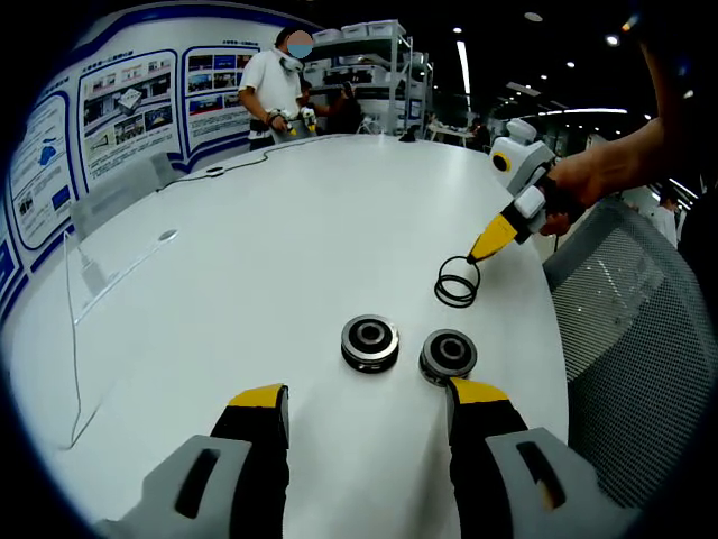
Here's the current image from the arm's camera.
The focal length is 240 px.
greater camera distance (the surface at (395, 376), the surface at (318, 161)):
the surface at (318, 161)
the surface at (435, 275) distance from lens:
10.0 in
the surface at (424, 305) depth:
8.6 in
